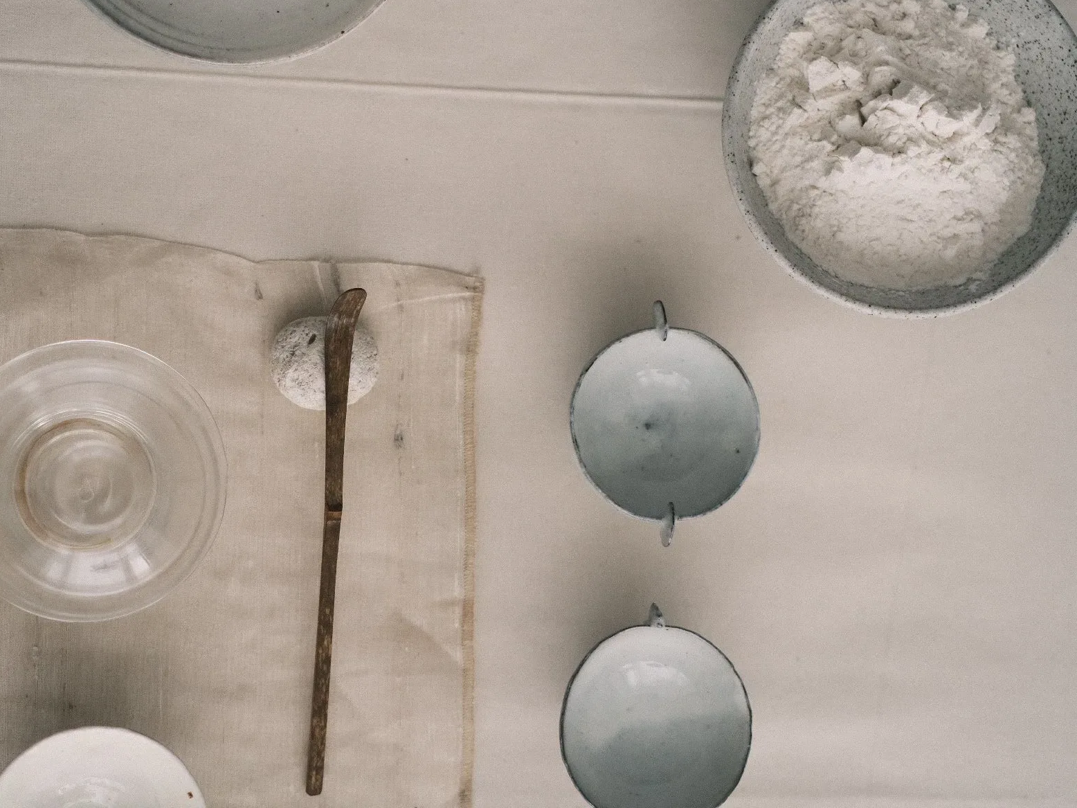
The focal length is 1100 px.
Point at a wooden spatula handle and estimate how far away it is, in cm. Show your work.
Location: (331, 517)
Edges: (313, 793), (346, 292)
Span in pixels = sqrt((346 - 313)^2 + (793 - 292)^2) = 502 px
Real span ≈ 19.8 cm
Depth = focal length * real span / span in pixels = 1100 * 19.8 / 502 = 43.4 cm
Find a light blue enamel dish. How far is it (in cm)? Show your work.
Location: (665, 425)
Edges: (655, 302), (687, 516)
Span in pixels = sqrt((687 - 655)^2 + (516 - 302)^2) = 216 px
Real span ≈ 8.7 cm
Depth = focal length * real span / span in pixels = 1100 * 8.7 / 216 = 44.3 cm
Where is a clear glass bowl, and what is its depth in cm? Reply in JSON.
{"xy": [84, 481], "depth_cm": 42.5}
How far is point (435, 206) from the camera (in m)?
0.455
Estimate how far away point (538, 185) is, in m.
0.458
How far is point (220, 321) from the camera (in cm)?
44.8
